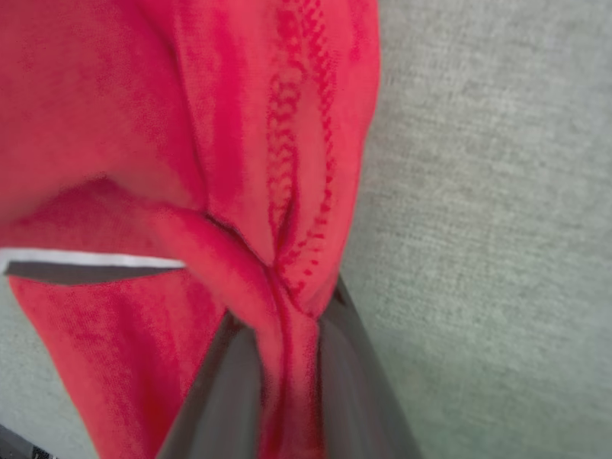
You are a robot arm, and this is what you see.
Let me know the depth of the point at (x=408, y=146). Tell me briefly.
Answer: Depth: 84 millimetres.
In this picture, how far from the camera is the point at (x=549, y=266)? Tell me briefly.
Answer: I'd say 84 millimetres.
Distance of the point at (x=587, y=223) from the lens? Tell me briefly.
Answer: Somewhere near 81 millimetres.
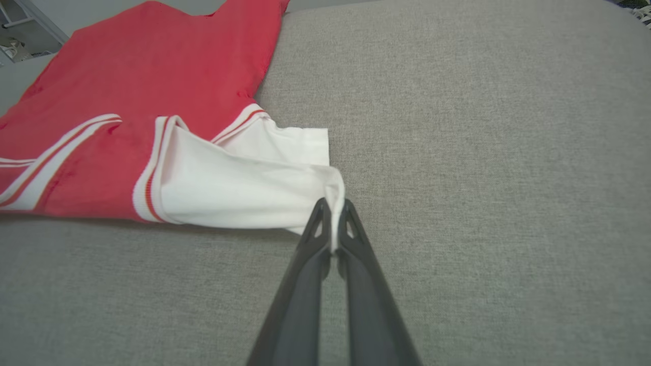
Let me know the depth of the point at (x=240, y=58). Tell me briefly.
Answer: Depth: 221 millimetres.
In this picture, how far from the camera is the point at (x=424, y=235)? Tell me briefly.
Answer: I'd say 142 millimetres.
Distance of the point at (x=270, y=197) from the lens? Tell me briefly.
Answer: Somewhere near 130 millimetres.
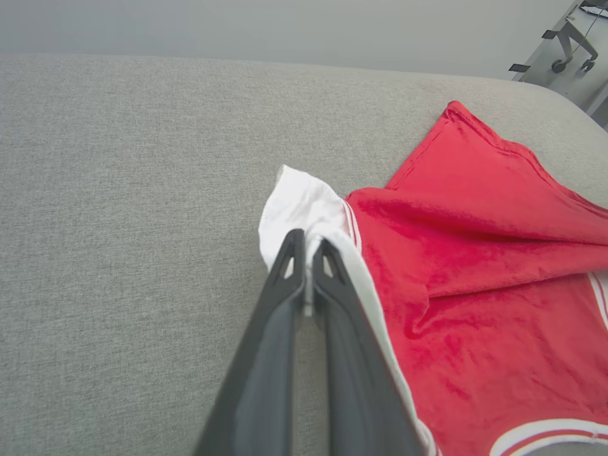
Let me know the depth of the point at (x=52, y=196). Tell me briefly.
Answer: Depth: 210 millimetres.
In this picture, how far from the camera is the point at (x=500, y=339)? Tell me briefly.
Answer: I'd say 233 millimetres.
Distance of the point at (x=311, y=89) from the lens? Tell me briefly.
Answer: Somewhere near 357 millimetres.
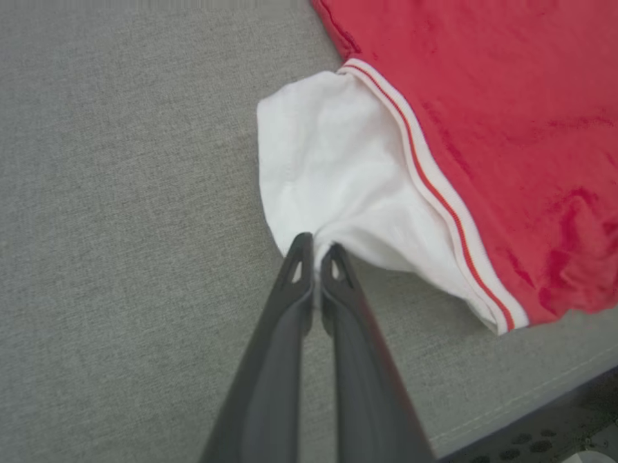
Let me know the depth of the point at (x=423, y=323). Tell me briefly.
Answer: Depth: 158 millimetres.
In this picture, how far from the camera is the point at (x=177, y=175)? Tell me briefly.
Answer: I'd say 162 millimetres.
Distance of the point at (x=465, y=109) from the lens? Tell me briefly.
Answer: Somewhere near 176 millimetres.
